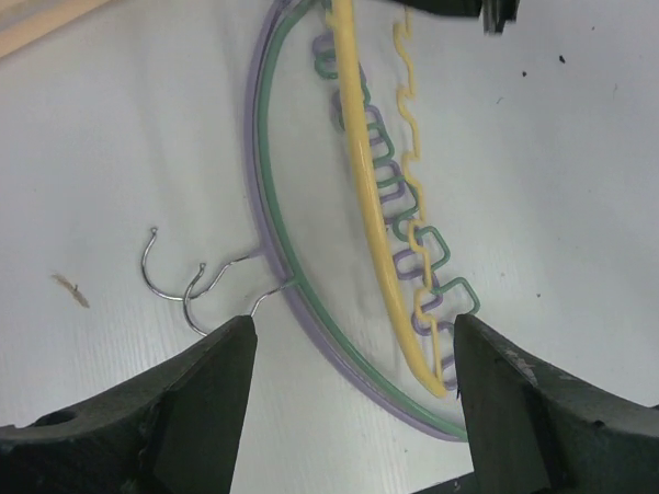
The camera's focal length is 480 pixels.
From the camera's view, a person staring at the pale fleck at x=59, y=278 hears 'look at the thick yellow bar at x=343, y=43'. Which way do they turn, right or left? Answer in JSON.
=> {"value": "right"}
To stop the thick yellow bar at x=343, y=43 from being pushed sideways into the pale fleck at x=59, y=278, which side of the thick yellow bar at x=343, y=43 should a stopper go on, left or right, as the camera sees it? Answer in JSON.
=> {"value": "left"}
